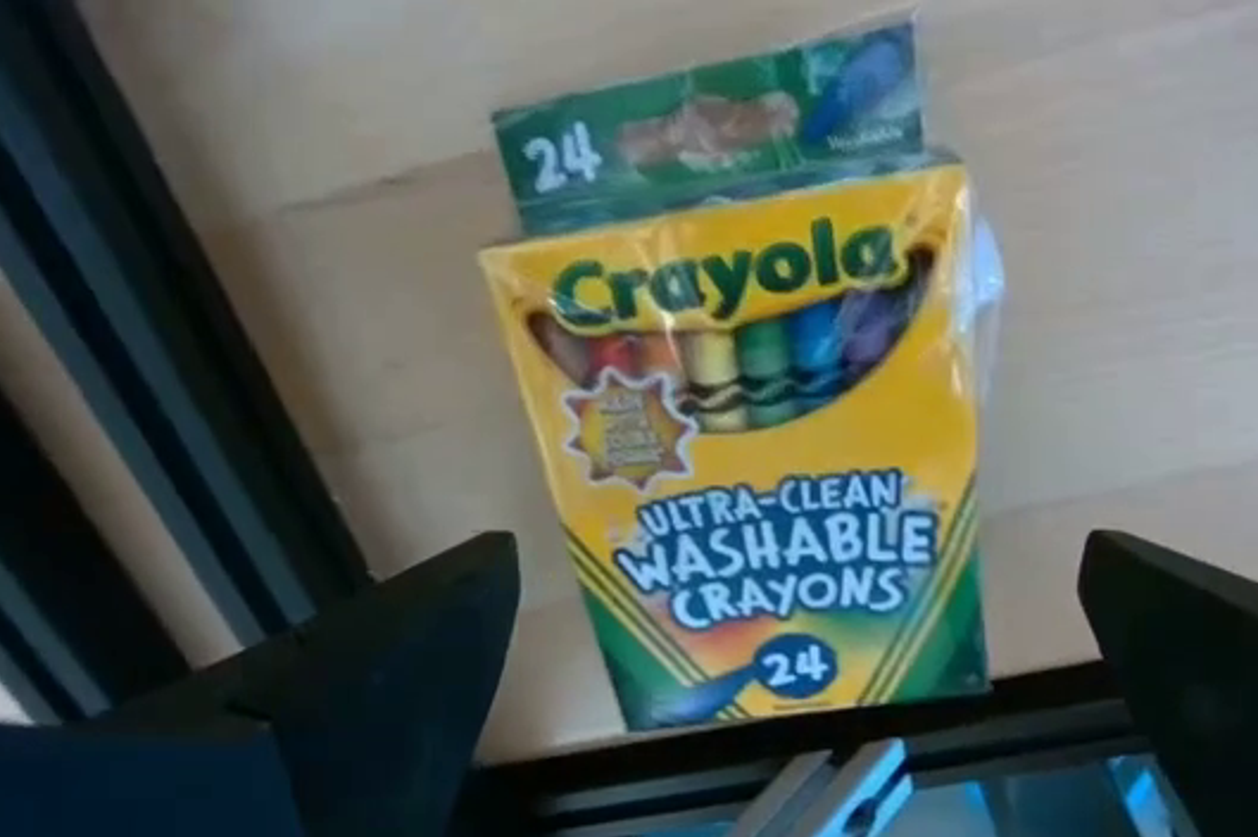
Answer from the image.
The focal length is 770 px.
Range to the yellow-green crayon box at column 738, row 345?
Approximately 4.6 in.

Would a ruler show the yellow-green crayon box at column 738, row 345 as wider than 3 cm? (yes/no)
Yes.

